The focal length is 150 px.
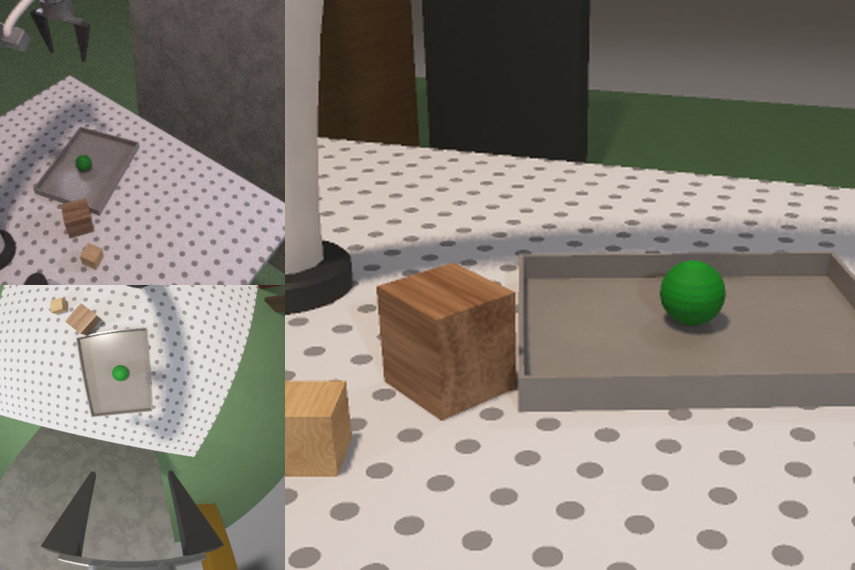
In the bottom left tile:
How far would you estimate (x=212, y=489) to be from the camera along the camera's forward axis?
2090mm

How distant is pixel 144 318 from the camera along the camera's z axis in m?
0.291

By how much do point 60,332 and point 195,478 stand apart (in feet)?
6.747

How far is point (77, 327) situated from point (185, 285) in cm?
29.4

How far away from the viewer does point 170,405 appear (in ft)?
1.377

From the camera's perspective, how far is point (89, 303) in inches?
9.95

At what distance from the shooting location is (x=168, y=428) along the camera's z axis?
0.459 metres

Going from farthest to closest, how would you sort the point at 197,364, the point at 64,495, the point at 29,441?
the point at 29,441, the point at 64,495, the point at 197,364

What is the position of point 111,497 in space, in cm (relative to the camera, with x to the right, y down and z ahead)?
(-13.2, 31.4, 59.7)

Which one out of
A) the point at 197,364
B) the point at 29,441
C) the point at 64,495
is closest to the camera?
the point at 197,364

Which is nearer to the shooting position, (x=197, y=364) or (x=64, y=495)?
(x=197, y=364)

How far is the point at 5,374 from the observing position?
0.993ft

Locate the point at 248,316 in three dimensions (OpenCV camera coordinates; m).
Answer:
(0.336, -0.334, 0.280)

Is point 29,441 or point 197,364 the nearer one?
point 197,364

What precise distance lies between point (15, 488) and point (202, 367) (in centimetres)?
82.9

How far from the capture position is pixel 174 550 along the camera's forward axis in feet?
1.468

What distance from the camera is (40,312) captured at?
23.7cm

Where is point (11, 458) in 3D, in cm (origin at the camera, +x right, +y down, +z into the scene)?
(-182.9, 46.0, 146.2)

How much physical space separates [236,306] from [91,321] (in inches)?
16.00

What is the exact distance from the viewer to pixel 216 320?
0.968ft

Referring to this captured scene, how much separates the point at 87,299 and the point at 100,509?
2.343 feet

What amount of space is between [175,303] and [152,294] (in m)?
0.062
